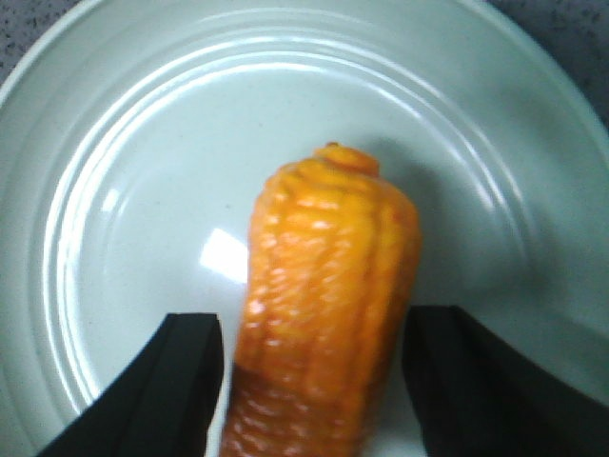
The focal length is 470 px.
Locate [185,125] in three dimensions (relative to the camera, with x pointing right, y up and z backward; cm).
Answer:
(-3.9, 3.1, -15.8)

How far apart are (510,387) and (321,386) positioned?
4.5cm

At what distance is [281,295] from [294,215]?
0.062ft

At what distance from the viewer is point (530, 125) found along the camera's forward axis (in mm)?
125

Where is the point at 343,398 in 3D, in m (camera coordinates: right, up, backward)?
(0.009, -0.040, -0.105)

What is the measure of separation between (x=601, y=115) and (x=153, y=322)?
15.3cm

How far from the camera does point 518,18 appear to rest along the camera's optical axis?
136 mm

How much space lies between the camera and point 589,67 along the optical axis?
0.13 metres

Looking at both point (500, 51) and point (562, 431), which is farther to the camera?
point (500, 51)

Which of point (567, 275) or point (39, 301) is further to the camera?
point (39, 301)

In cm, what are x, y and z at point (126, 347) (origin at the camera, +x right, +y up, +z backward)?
(-6.2, -4.6, -16.6)

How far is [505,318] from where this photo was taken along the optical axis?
0.441 feet

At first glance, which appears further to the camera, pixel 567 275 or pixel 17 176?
pixel 17 176

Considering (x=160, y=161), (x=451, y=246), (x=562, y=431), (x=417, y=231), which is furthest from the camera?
(x=160, y=161)

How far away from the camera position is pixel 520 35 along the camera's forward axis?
12.1cm

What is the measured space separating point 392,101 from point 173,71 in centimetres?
7.4

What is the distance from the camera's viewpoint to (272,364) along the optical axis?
0.11 m

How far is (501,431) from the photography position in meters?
0.07

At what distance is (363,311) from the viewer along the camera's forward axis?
4.22 inches

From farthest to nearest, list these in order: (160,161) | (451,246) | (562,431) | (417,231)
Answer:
1. (160,161)
2. (451,246)
3. (417,231)
4. (562,431)

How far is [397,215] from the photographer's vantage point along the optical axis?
0.11 m

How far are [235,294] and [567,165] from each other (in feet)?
0.34
